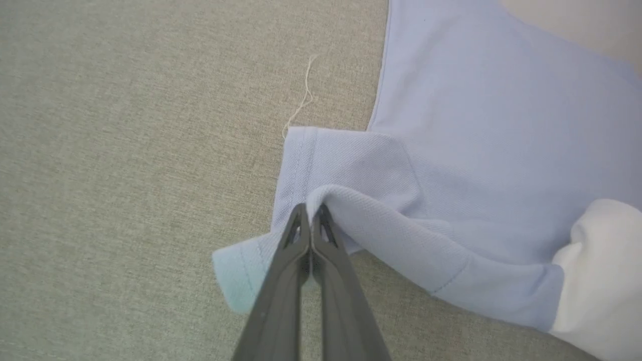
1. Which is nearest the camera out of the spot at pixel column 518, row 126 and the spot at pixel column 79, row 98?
the spot at pixel column 79, row 98
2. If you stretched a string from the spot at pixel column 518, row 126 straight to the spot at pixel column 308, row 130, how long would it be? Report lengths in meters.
The distance is about 0.178 metres.
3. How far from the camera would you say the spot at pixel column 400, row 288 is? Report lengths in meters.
0.144 metres from the camera.
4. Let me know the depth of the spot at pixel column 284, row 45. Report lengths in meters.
Its depth is about 0.199 metres.
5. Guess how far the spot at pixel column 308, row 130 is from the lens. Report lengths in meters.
Approximately 0.153 metres.
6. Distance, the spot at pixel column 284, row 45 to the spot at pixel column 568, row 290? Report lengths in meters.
~0.249 metres
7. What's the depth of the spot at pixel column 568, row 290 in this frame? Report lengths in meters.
It's about 0.131 metres away.
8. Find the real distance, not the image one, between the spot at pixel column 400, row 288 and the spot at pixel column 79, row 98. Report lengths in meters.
About 0.239 metres apart.
